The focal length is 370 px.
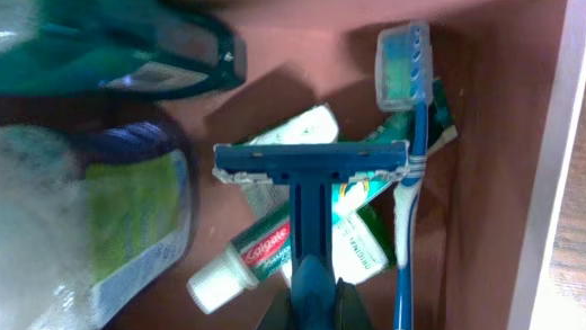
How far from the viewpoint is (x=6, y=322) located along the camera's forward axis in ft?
0.32

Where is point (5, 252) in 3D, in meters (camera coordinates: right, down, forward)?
(-0.074, 0.023, 0.094)

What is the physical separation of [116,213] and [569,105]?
0.478ft

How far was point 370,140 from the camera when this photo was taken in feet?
0.56

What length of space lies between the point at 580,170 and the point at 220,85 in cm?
18.9

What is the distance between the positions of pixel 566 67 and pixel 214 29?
12.5cm

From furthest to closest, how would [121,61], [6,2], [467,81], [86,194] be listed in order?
[467,81]
[86,194]
[121,61]
[6,2]

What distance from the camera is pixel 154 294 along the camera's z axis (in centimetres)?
22.2

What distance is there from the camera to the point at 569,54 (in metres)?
0.10

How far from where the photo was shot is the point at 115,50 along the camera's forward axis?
0.09 meters

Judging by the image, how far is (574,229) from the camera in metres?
0.19

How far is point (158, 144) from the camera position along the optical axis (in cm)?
17.2

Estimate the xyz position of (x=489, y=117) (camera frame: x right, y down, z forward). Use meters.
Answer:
(0.083, -0.020, 0.152)

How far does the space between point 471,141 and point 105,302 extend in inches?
6.69

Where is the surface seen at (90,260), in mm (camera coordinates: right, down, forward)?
(-65, 31, 117)

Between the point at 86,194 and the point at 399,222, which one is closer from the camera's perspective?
the point at 86,194

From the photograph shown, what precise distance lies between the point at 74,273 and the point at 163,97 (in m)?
0.10

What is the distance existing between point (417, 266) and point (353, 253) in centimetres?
5.3

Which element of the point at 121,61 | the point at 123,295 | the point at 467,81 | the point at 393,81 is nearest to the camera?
the point at 121,61

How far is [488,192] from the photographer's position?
144 millimetres

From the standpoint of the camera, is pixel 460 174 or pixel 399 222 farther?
pixel 460 174

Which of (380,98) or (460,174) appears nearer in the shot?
(380,98)

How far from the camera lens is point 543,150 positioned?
10.3cm
